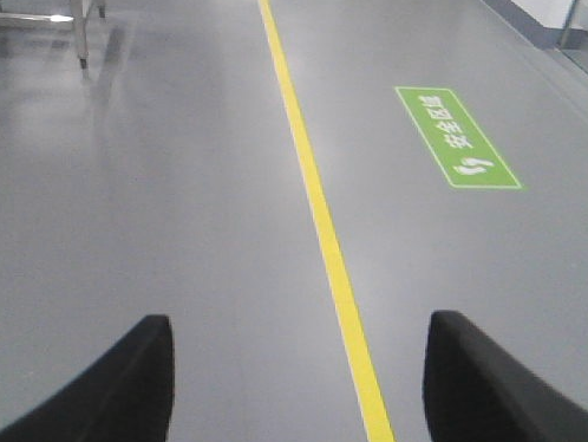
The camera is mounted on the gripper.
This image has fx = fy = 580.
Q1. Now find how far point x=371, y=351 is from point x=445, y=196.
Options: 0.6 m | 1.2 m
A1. 0.6 m

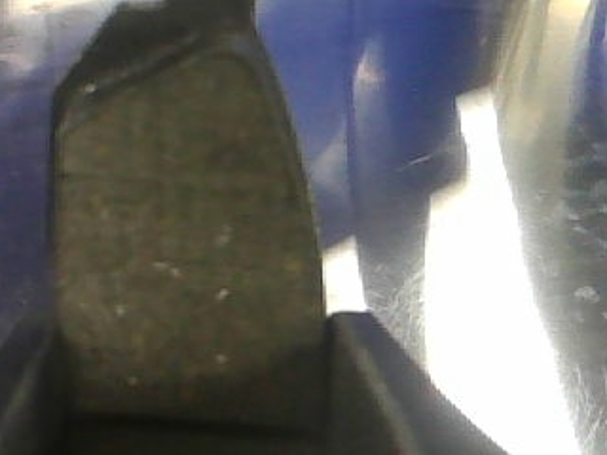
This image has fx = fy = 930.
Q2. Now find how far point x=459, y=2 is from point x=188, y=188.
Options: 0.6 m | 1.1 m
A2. 0.6 m

